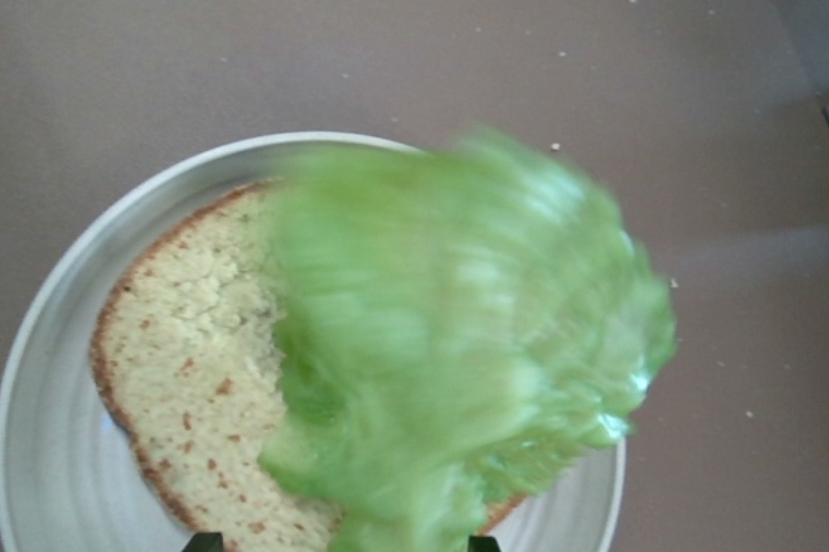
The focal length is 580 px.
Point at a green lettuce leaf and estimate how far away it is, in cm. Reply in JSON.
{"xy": [457, 350], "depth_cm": 15.6}
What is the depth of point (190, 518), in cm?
17.7
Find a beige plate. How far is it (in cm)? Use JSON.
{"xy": [54, 483], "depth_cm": 17.3}
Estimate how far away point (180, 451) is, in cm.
17.5
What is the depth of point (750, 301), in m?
0.265
